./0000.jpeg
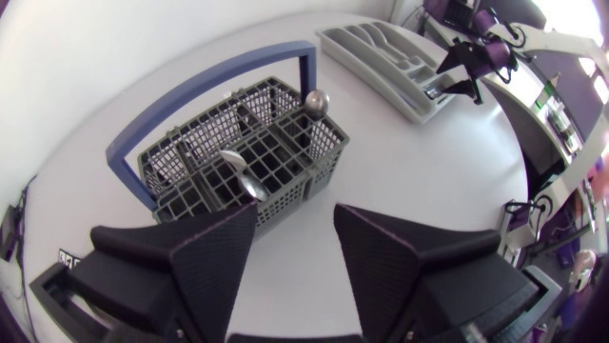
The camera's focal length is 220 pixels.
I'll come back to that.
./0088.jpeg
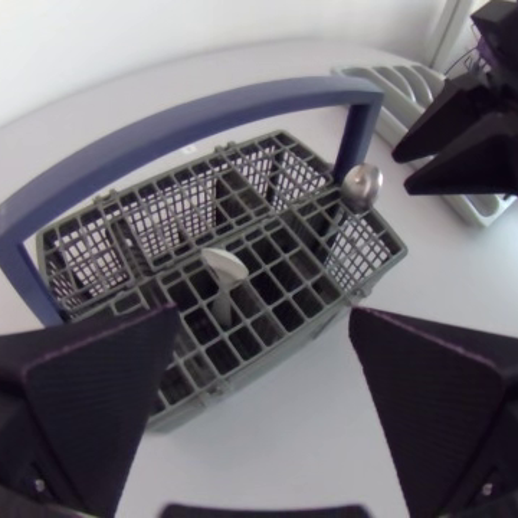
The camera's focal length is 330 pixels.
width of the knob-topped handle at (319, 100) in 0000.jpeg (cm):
3
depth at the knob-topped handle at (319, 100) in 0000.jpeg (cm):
24
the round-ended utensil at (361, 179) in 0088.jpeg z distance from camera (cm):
21
